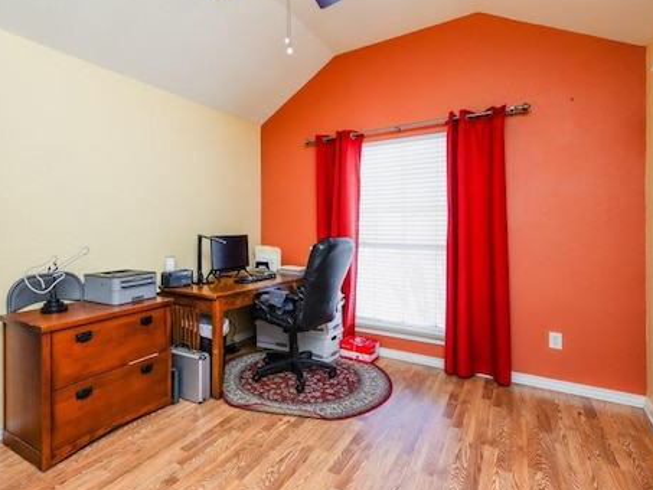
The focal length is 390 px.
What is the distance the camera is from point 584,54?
2845 millimetres

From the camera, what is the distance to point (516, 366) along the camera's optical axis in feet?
10.2

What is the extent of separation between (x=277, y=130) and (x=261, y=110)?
27 cm

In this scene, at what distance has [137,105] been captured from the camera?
2676 mm

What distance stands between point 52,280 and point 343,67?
3.01m

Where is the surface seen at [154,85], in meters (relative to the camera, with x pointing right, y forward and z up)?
(-1.34, 2.79, 1.24)

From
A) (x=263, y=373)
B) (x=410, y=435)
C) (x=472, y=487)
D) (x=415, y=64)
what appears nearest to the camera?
(x=472, y=487)

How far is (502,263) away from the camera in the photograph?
3.02 meters

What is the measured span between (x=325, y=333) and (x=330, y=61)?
2542 millimetres

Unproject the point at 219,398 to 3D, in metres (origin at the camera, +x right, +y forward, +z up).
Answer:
(-0.73, 2.56, -1.03)

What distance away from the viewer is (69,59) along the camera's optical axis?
2.22m

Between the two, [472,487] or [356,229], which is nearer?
[472,487]

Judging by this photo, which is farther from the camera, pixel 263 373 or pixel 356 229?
pixel 356 229

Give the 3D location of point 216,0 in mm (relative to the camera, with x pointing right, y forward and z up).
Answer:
(-729, 2393, 1607)

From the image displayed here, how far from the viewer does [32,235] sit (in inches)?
81.1

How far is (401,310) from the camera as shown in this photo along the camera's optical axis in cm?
353

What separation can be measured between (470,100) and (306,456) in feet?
9.10

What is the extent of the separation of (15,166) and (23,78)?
52cm

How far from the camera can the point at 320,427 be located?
231cm

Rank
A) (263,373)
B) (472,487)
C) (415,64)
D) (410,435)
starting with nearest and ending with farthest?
(472,487) → (410,435) → (263,373) → (415,64)

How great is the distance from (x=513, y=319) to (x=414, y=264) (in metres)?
0.82

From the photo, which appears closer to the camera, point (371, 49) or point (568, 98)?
point (568, 98)

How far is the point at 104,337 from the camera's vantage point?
1982 mm
